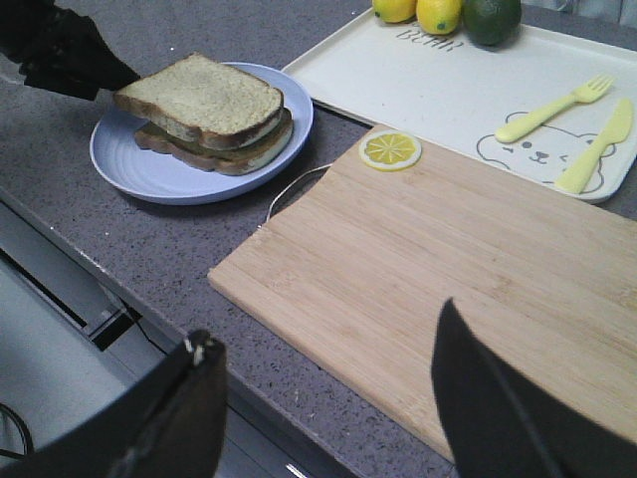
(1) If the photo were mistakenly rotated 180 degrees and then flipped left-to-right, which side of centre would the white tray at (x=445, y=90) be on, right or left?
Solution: Right.
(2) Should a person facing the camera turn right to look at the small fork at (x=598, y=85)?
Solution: No.
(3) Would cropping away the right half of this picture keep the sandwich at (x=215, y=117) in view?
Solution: Yes.
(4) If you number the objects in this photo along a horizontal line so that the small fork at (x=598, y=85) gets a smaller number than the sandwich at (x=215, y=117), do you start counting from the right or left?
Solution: Right.
